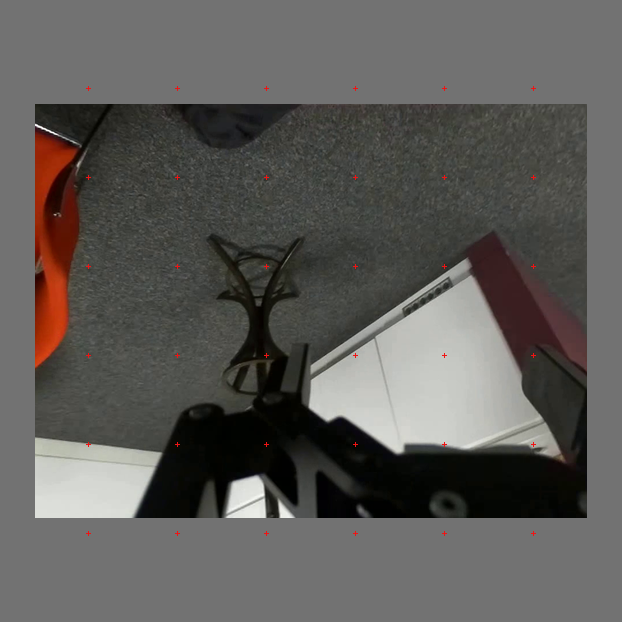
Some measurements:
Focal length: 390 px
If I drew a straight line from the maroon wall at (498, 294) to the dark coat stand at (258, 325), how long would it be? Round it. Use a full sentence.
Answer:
Going straight from the maroon wall at (498, 294) to the dark coat stand at (258, 325) covers 1.0 m.
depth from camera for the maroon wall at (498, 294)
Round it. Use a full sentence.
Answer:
Seen from the camera, the maroon wall at (498, 294) lies at a depth of 1.7 m.
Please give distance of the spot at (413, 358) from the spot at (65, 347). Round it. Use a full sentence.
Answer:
The estimated distance from the spot at (65, 347) to the spot at (413, 358) is 1.8 m.
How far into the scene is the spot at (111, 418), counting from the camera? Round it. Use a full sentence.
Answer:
The spot at (111, 418) lies at roughly 2.8 m from the camera.
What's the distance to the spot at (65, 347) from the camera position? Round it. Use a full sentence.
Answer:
In this image, the depth of the spot at (65, 347) is roughly 2.1 m.
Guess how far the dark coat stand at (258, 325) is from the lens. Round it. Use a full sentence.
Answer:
From the lens, the dark coat stand at (258, 325) is about 1.6 m away.
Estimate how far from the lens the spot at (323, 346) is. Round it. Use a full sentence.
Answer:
Relative to the camera, the spot at (323, 346) sits at a depth of 2.4 m.
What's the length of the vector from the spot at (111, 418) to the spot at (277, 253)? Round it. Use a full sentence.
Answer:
A string stretched from the spot at (111, 418) to the spot at (277, 253) would measure 1.9 m.
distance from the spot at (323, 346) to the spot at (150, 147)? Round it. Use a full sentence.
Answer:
A string stretched from the spot at (323, 346) to the spot at (150, 147) would measure 1.4 m.
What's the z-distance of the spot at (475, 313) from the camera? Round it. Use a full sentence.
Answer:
The picture puts the spot at (475, 313) at a depth of 1.7 m.
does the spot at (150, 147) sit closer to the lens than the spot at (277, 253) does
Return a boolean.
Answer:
true
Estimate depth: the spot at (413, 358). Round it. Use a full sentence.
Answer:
The spot at (413, 358) is at a depth of 1.9 m.
